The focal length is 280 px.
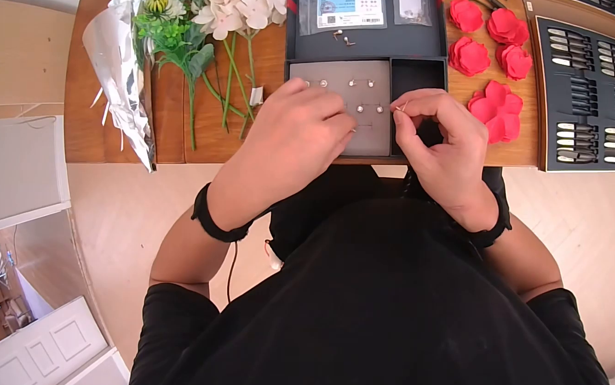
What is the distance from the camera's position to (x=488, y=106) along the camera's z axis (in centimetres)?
29.6

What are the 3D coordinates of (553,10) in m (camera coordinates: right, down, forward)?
(0.346, -0.255, 0.223)

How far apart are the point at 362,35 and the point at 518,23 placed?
0.733ft

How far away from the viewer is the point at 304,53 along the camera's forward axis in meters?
0.35

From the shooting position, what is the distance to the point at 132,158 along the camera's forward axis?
0.48m

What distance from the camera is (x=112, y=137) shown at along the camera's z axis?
18.72 inches

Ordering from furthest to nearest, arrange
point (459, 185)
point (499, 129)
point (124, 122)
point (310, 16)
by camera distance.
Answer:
point (124, 122), point (310, 16), point (499, 129), point (459, 185)

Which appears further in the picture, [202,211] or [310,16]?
[310,16]

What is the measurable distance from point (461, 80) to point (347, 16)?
175 millimetres

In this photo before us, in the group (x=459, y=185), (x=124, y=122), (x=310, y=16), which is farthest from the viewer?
(x=124, y=122)

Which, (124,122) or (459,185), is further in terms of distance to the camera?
(124,122)

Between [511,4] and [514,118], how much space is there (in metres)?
0.18

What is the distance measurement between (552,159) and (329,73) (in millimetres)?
327

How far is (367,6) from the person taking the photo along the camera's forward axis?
0.31 metres

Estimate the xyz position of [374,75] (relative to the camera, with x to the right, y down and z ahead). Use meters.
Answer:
(0.079, -0.140, 0.311)

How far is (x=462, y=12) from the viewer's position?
27.5 cm

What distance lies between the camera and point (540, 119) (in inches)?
10.94

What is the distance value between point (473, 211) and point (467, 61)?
18.9 cm

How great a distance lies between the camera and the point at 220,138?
0.41 meters

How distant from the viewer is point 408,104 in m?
0.25

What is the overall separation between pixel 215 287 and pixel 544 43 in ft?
2.01

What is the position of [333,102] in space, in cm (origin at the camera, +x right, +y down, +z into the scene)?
(2.6, -9.1, 27.9)

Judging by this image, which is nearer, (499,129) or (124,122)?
(499,129)
